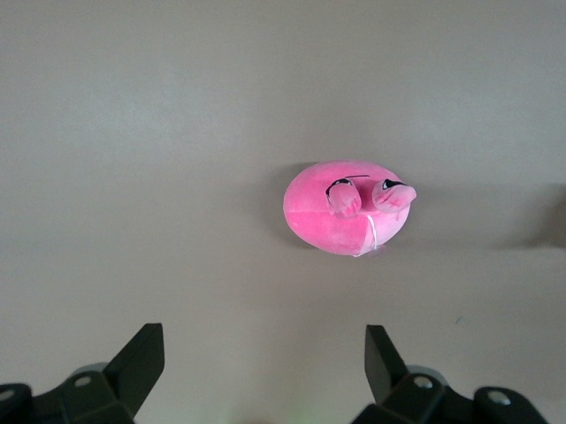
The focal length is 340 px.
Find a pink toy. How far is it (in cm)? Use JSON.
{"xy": [345, 207], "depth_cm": 43.3}
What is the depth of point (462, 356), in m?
0.671
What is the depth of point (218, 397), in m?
0.670
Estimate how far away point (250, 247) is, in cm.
61.5
